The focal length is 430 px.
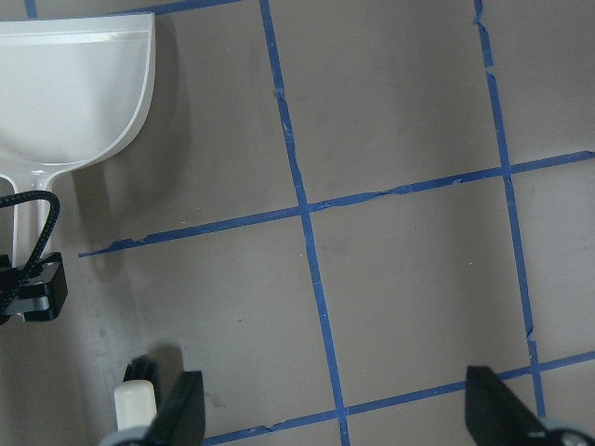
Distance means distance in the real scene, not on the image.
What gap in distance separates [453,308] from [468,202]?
124 millimetres

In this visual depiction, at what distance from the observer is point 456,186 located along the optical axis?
1.610 ft

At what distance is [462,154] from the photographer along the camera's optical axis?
1.605 ft

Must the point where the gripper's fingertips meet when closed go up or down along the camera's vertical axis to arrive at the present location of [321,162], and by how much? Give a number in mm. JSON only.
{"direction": "up", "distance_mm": 125}

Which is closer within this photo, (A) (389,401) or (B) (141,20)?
(B) (141,20)

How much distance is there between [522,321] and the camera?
0.507 meters

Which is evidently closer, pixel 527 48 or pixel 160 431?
pixel 160 431

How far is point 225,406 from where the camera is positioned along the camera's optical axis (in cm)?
48.6

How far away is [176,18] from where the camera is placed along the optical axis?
0.458m

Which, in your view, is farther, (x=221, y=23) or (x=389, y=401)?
(x=389, y=401)

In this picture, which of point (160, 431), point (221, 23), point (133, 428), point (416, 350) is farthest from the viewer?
point (416, 350)

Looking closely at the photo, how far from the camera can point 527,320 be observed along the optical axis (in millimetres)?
507

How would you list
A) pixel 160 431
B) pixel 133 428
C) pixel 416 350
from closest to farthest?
1. pixel 160 431
2. pixel 133 428
3. pixel 416 350

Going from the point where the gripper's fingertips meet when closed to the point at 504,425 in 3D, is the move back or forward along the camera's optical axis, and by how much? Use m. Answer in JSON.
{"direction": "back", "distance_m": 0.042}

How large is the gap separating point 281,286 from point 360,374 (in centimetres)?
13.8

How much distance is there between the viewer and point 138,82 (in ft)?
1.500

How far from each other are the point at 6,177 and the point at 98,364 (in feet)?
0.717

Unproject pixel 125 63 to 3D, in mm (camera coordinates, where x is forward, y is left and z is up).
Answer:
(453, 188, 165)

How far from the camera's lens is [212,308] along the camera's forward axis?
479 mm

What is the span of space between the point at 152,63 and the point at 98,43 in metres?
0.063

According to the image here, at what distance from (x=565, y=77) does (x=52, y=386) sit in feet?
2.221

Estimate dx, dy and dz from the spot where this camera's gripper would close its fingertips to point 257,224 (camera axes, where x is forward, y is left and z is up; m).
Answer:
(0.317, 0.061, 0.055)

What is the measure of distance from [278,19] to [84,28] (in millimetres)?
203

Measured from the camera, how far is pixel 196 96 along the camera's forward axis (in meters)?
0.464

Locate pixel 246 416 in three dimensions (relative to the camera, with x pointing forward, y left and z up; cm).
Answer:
(48.9, 6.4, -22.4)

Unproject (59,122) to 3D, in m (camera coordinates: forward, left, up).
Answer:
(0.455, 0.258, 0.104)

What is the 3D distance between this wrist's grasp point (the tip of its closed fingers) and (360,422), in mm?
386
